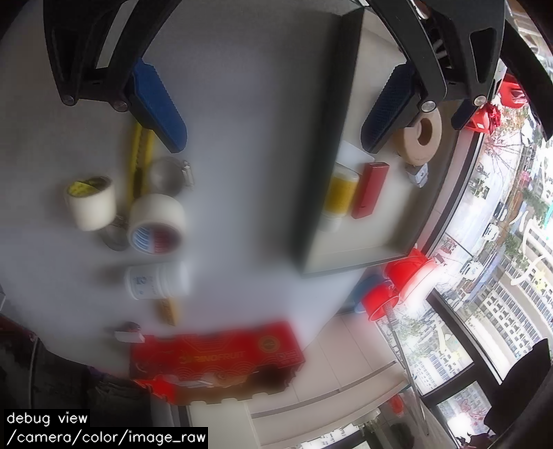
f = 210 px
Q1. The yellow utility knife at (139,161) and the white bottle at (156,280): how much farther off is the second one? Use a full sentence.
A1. The camera's distance to the white bottle at (156,280) is greater than its distance to the yellow utility knife at (139,161) by 0.034 m.

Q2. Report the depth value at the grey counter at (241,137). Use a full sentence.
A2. The grey counter at (241,137) sits 0.172 m from the camera.

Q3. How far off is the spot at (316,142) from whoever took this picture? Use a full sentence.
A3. The spot at (316,142) is at a depth of 0.194 m.

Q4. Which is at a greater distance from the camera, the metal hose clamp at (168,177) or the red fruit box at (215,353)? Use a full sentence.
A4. Comparing the metal hose clamp at (168,177) with the red fruit box at (215,353), the object at greater depth is the red fruit box.

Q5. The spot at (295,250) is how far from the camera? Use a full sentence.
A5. The depth of the spot at (295,250) is 0.246 m.

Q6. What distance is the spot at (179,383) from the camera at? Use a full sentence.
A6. The image puts the spot at (179,383) at a depth of 0.261 m.

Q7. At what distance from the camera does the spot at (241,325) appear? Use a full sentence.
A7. The camera is separated from the spot at (241,325) by 0.318 m.

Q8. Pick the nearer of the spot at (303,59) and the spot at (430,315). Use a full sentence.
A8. Of the spot at (303,59) and the spot at (430,315), the one in front from the camera's view is the spot at (303,59).

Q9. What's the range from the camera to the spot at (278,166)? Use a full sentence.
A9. The spot at (278,166) lies at roughly 0.196 m from the camera.

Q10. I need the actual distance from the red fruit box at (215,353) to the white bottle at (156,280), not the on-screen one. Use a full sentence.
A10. The segment joining the red fruit box at (215,353) and the white bottle at (156,280) has a length of 0.180 m.

